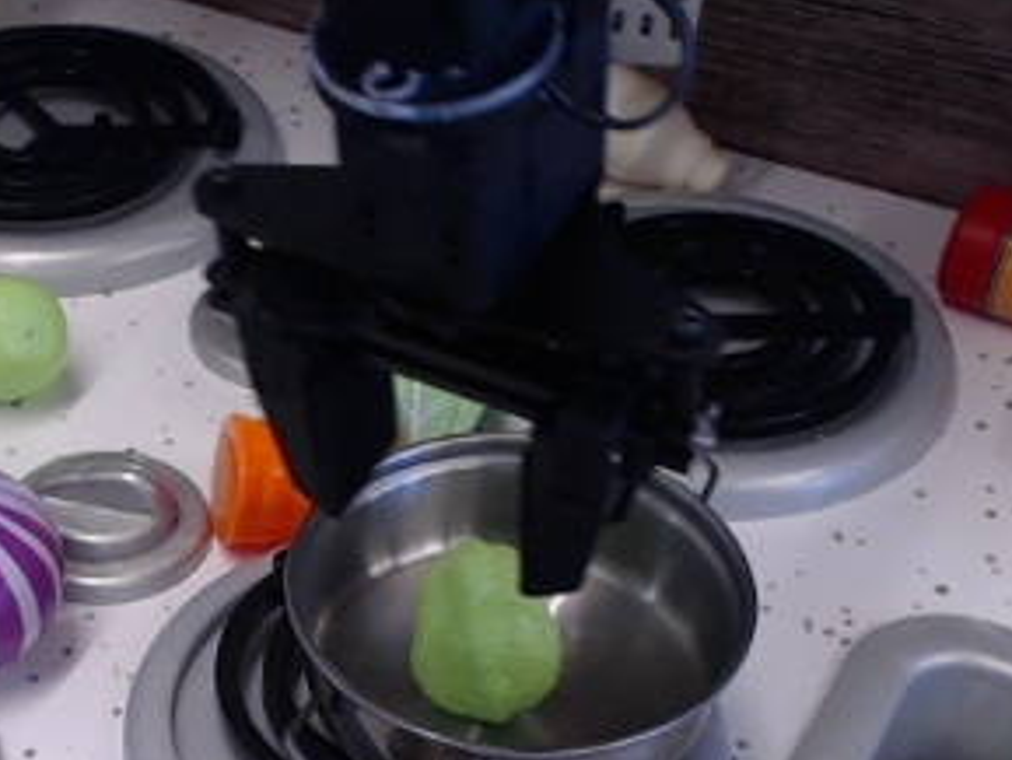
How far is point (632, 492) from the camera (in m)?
0.41
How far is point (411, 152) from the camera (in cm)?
34.2
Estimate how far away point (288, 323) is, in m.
0.39
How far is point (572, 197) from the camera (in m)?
0.38
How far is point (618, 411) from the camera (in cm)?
36.7
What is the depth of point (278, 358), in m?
0.40
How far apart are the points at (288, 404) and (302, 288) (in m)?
0.02
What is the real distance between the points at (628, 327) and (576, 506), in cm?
3.5
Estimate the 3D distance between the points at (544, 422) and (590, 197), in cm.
4.3
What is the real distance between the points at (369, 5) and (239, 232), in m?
0.08
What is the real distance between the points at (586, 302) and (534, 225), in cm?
1.6
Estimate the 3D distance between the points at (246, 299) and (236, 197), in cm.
1.8
